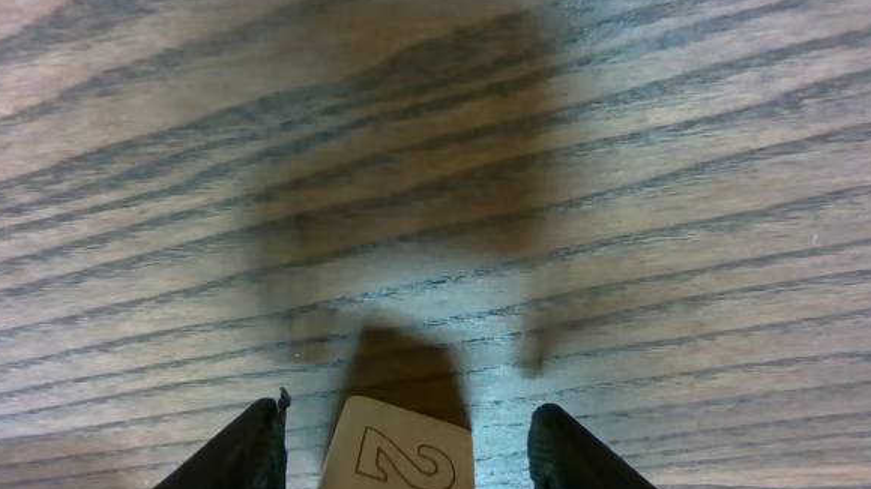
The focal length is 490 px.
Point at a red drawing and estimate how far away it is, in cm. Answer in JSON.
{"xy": [431, 480], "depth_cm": 9.6}
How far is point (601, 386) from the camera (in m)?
0.105
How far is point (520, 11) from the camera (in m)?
0.079
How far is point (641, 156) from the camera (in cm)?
8.6
